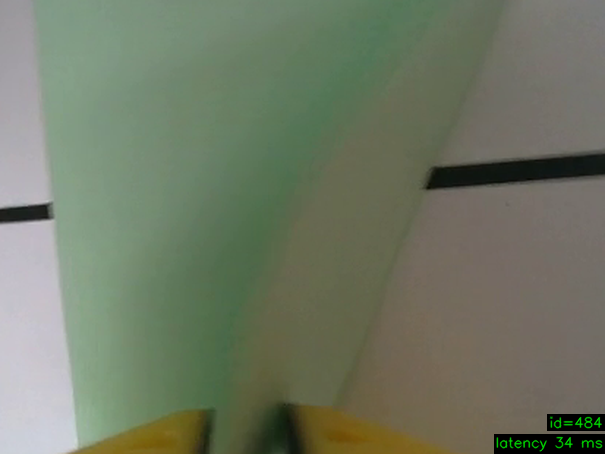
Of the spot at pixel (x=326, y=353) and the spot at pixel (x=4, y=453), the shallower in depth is the spot at pixel (x=326, y=353).
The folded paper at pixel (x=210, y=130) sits 4.5 inches from the camera.
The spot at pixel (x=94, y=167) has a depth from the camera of 4.9 inches.
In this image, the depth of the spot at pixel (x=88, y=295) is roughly 5.0 inches.
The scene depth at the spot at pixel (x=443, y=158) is 4.1 inches.
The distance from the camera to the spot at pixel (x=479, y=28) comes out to 4.0 inches.
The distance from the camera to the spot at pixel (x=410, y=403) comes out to 4.2 inches.
